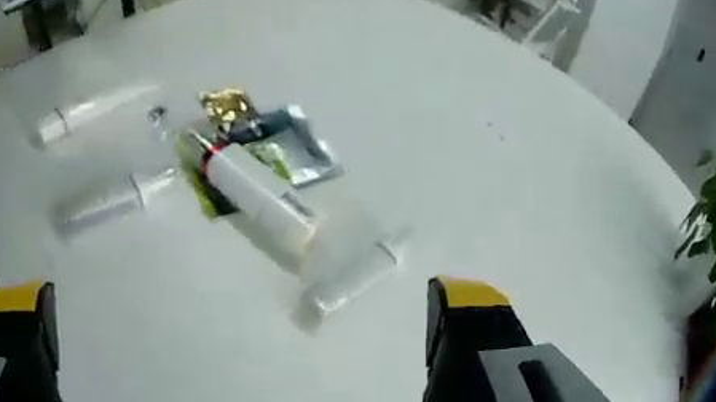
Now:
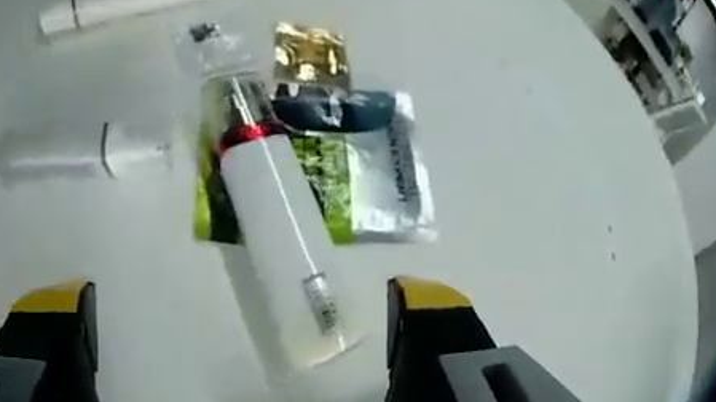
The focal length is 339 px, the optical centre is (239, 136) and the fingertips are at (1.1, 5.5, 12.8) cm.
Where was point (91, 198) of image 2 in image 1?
[133, 222]
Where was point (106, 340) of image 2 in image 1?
[180, 295]
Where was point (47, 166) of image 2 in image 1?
[100, 210]
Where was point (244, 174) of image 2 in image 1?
[224, 169]
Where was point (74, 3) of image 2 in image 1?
[61, 115]
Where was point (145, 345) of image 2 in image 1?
[207, 286]
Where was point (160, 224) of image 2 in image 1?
[182, 220]
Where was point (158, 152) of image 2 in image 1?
[167, 179]
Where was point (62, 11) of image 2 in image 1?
[55, 122]
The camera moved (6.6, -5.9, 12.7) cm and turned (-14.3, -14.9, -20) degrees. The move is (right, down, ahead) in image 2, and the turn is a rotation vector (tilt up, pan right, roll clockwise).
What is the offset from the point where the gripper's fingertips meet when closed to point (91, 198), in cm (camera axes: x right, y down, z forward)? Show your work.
Match in image 1: (133, 222)
Lens distortion: small
Without the rotation = (133, 222) rotated by (14.3, 14.9, 20) degrees = (217, 111)
Parallax in x = 217 - 91 = 126 px
Pixels from centre = 217 - 239 = -22 px
Depth = (focal length * move right - pixels from centre * move ahead) / parallax = (339 * 6.6 - (-22) * 12.7) / 126 = (2237.4 - (-279.4)) / 126 = 2516.8 / 126 = 20.0 cm
Right of the camera: about -9.5 cm
Down from the camera: about 4.0 cm
From the fingertips = (right, down, depth) - fingertips = (-9.5, 4.0, 20.0) - (1.1, 5.5, 12.8) = (-10.6, -1.5, 7.2) cm
Is that point where the fingertips would close? no
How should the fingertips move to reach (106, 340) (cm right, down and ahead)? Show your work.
Match in image 1: (180, 295)
Lens distortion: too large to triangulate
Depth: about 15.1 cm
Right of the camera: about -7.4 cm
Down from the camera: about 11.2 cm
From the fingertips = (right, down, depth) - fingertips = (-7.4, 11.2, 15.1) - (1.1, 5.5, 12.8) = (-8.5, 5.7, 2.3) cm
Is that point where the fingertips would close? no
